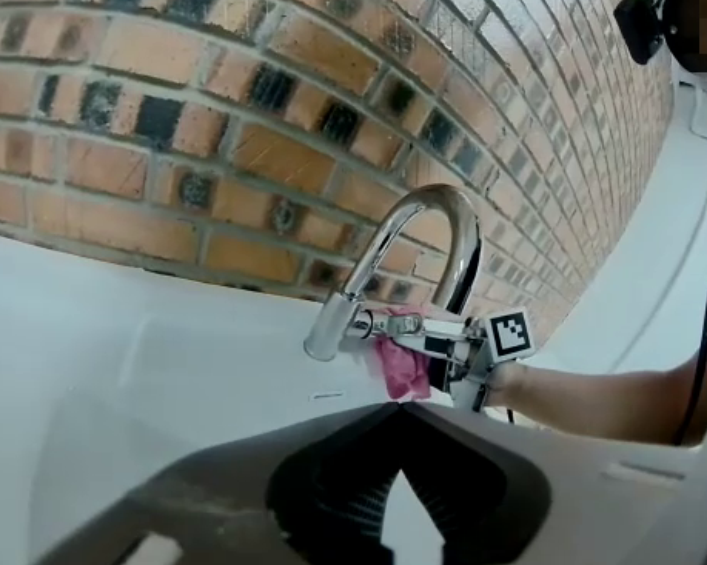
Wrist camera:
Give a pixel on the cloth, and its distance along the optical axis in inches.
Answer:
(399, 367), 12 inches
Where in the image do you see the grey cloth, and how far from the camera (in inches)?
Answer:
The camera can't see the grey cloth from here.
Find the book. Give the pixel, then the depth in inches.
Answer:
I don't see the book anywhere in the frame.
